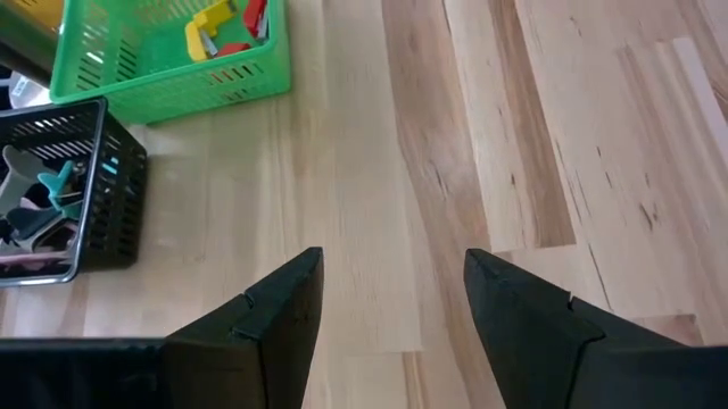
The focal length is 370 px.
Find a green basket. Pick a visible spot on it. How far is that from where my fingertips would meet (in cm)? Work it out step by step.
Where the fingertips would meet: at (401, 272), depth ~ 11.0 cm
Green basket: at (122, 58), depth ~ 28.8 cm
Ahead = object depth - fingertip depth = 28.8 - 11.0 = 17.8 cm
Right of the fingertips ~ -20.4 cm
Down from the fingertips ~ -13.8 cm
Distance = sqrt(ahead**2 + right**2 + down**2) = sqrt(17.8**2 + (-20.4)**2 + (-13.8)**2) = 30.4 cm
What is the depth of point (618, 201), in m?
0.204
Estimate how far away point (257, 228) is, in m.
0.245
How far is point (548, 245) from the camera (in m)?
0.205
